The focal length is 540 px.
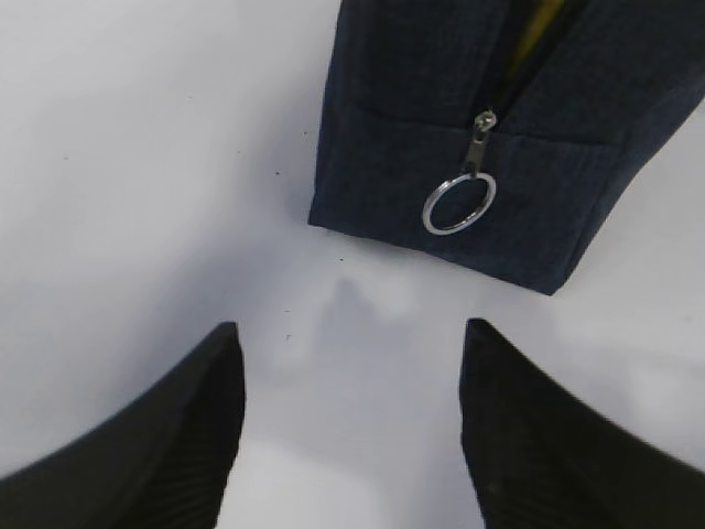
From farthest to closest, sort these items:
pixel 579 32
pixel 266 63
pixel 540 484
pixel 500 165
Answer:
pixel 266 63 → pixel 500 165 → pixel 579 32 → pixel 540 484

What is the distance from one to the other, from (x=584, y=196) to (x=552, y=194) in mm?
12

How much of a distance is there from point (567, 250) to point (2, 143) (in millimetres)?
296

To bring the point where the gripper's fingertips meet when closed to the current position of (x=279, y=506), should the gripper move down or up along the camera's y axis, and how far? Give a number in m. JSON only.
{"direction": "down", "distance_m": 0.072}

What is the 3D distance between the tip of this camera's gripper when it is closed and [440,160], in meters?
0.098

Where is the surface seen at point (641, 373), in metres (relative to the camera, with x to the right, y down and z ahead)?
(0.124, 0.056, 0.237)

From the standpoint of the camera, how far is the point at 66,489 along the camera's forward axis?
0.205 feet

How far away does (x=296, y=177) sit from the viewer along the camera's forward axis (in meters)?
0.291

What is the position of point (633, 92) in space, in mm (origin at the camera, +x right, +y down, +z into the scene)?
(84, -46, 165)

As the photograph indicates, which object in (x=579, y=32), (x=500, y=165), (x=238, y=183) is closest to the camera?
(x=579, y=32)

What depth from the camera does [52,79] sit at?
1.068ft

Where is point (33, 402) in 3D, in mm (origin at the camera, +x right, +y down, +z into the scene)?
(-131, 64, 222)

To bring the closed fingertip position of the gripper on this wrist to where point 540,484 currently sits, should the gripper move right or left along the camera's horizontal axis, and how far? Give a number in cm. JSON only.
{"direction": "right", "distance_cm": 2.7}

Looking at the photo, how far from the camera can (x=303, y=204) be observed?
0.922ft

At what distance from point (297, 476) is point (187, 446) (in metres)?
0.140

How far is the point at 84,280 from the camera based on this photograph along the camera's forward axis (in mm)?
253

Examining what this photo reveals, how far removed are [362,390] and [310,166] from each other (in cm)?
12.7

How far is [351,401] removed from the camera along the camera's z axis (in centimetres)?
22.6

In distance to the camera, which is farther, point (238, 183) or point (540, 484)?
point (238, 183)

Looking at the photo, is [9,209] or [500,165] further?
[9,209]

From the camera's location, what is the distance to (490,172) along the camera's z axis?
199 millimetres

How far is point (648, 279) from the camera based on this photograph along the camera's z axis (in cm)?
26.3

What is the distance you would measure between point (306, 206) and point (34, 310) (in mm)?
133

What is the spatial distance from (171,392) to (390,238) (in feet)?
0.536

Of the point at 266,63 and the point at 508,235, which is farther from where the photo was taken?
the point at 266,63

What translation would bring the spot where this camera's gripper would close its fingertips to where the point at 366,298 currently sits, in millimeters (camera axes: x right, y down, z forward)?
(6, 0, 131)

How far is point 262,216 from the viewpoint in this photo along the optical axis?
0.276 metres
